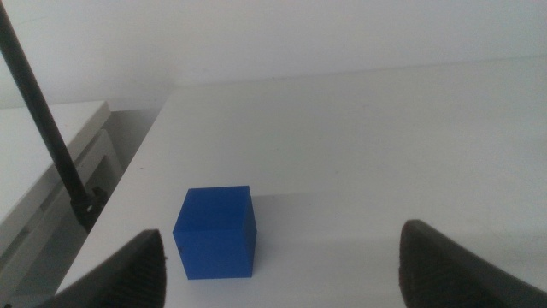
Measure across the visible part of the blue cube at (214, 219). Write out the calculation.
Physical span ≈ 6.5 cm
Opposite edges: (213, 187), (216, 278)
Span in pixels = √((216 − 213)² + (278 − 187)²) = 91 px
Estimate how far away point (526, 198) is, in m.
0.325
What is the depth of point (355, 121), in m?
0.467
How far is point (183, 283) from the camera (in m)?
0.285
